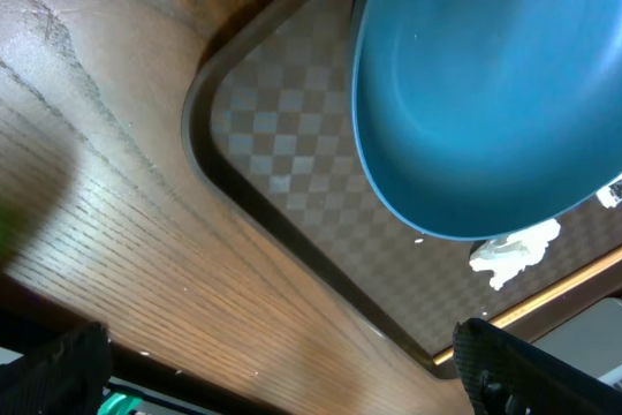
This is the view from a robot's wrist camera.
[INFO] forward reach from the jaw tips to the white tissue near (513,253): 7 inches
[INFO] lateral correction for the white tissue near (513,253): right
